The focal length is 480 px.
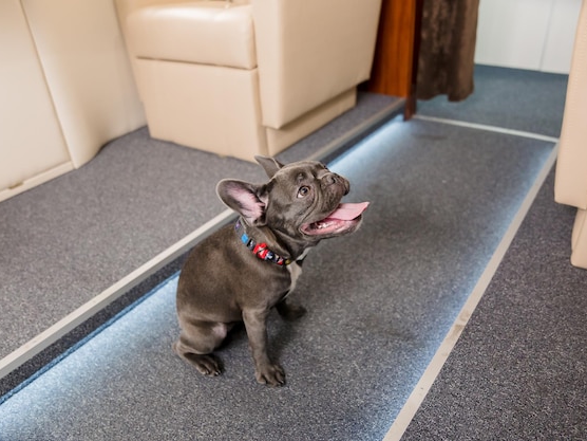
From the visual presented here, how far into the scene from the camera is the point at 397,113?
8.12ft

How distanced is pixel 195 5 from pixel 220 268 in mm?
1293

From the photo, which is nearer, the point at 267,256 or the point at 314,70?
the point at 267,256

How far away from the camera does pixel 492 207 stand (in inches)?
70.4

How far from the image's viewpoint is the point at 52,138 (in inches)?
77.0

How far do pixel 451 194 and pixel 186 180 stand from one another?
3.45 ft

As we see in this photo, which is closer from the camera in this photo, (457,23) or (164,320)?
(164,320)

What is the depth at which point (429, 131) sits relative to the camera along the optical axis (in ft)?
7.96

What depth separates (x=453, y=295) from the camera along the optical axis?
1.40 m

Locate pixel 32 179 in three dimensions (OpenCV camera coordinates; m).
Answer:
(-1.05, -0.17, 1.92)

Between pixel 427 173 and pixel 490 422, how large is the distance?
124cm

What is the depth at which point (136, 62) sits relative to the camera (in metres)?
2.08

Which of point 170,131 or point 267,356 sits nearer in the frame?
point 267,356

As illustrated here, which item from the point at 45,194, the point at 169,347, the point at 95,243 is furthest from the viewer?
the point at 45,194

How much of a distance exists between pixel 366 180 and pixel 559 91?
1.59 meters

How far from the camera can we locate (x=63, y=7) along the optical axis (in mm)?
1884

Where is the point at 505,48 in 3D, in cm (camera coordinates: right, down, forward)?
(139, -113, 315)

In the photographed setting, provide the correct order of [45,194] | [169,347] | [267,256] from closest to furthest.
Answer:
1. [267,256]
2. [169,347]
3. [45,194]

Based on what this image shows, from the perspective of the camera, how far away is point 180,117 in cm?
209

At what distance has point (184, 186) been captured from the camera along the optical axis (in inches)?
72.9

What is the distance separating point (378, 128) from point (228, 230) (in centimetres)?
144

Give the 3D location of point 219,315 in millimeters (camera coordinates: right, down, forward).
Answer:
(-175, 224, 1125)

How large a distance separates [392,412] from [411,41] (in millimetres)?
1830
